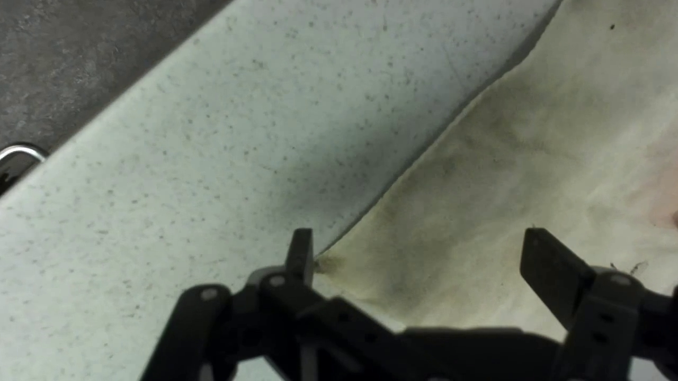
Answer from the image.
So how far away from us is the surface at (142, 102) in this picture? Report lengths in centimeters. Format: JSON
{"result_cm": 14.9}
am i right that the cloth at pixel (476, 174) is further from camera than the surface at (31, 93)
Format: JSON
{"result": false}
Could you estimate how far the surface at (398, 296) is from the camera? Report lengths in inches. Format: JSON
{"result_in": 9.4}
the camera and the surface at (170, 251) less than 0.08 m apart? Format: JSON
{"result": false}
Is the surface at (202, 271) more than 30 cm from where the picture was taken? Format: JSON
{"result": false}
